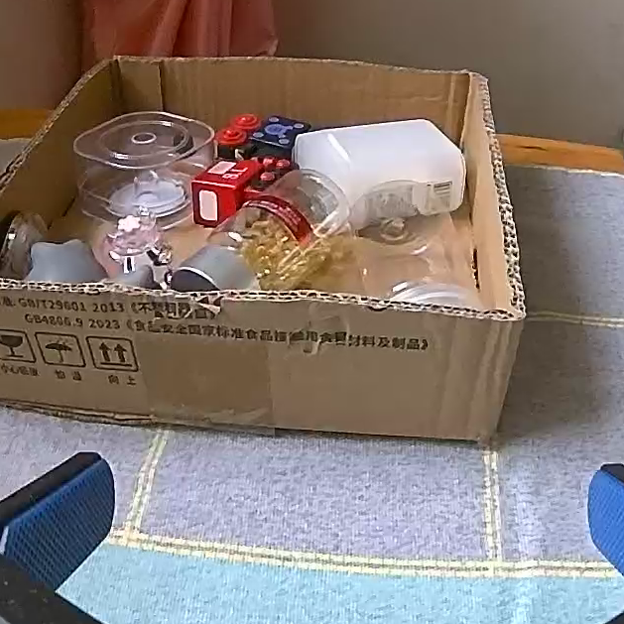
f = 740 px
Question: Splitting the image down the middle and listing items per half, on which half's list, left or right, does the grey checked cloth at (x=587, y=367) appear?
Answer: Right

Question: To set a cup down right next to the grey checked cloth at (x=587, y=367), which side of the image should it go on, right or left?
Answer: Right

